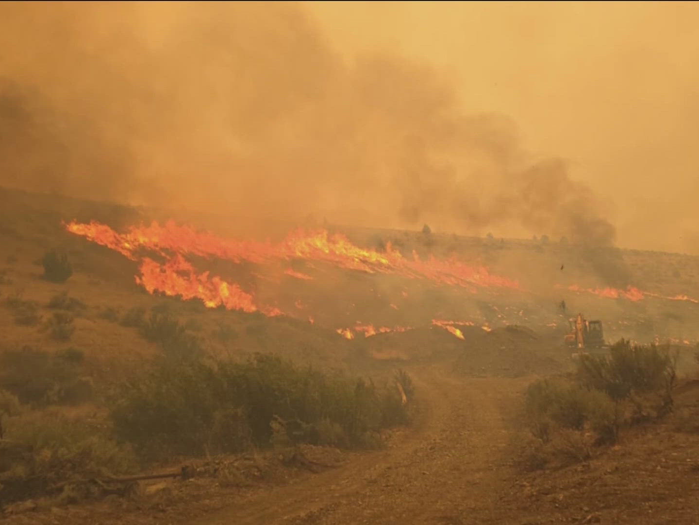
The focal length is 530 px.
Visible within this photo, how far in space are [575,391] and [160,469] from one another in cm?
831

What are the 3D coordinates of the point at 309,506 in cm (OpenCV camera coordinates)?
(-56, 352, 779)

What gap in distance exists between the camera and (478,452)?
35.3ft

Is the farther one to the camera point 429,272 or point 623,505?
point 429,272

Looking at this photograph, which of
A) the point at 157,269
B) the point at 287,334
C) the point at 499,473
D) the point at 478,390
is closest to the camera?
the point at 499,473

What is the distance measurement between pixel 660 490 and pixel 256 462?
643cm

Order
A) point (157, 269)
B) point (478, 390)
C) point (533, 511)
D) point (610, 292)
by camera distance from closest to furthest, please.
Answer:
point (533, 511) → point (478, 390) → point (157, 269) → point (610, 292)

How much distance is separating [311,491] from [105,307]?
22719mm

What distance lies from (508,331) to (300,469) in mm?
24815

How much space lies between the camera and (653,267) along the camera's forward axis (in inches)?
2710

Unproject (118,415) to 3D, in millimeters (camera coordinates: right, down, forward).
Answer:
(-4780, 3177, 11432)

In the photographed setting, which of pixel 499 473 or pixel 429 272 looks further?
pixel 429 272

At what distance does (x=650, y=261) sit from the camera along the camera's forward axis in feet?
237

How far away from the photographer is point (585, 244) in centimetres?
5123

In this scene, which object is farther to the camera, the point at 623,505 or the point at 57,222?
the point at 57,222

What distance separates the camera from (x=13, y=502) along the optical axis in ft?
25.2

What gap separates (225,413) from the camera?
36.4 feet

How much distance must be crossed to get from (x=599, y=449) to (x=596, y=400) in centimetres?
211

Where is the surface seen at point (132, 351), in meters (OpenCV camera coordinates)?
(-8.70, 3.58, 22.14)

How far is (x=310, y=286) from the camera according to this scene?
4471 centimetres

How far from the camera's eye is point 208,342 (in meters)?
27.4

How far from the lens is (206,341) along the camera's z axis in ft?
89.8

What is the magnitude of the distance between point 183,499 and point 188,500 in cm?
6
